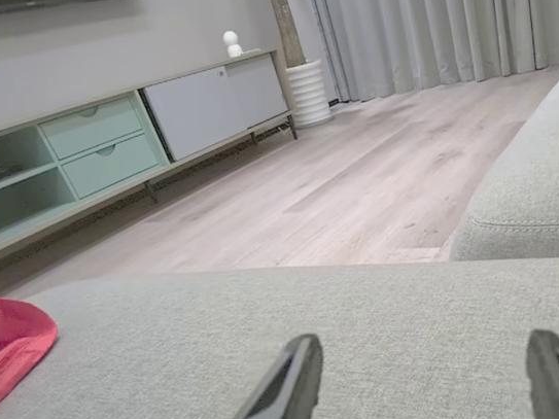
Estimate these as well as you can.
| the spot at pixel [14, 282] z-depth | 6.9 feet. |
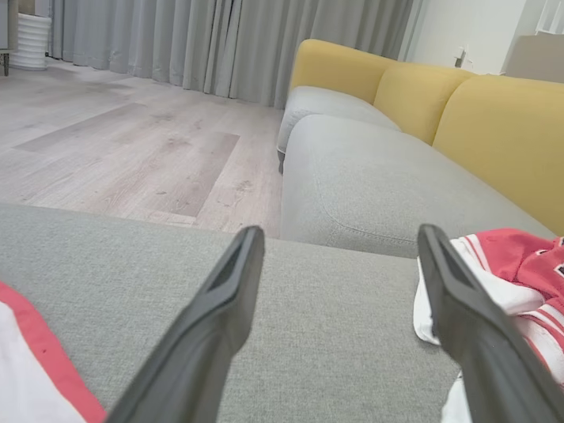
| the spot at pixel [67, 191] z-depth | 4.2 feet. |
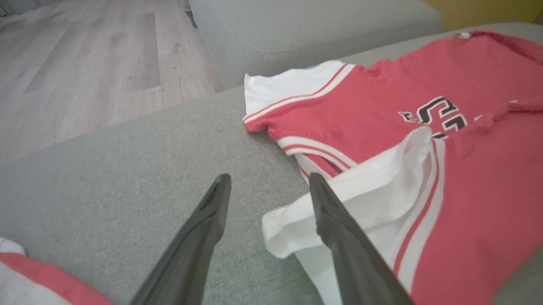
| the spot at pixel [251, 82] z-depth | 1.0 feet. |
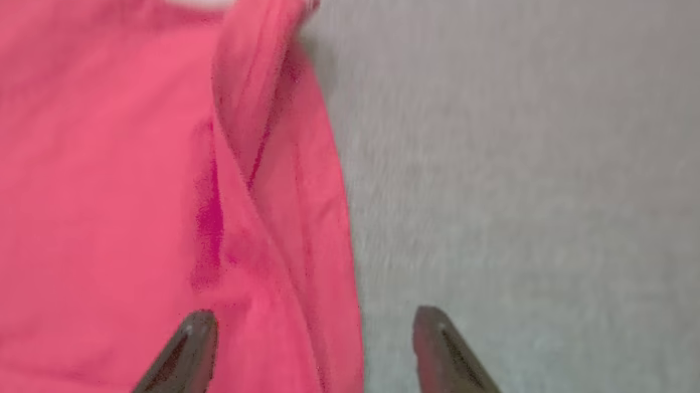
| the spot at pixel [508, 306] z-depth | 0.5 feet. |
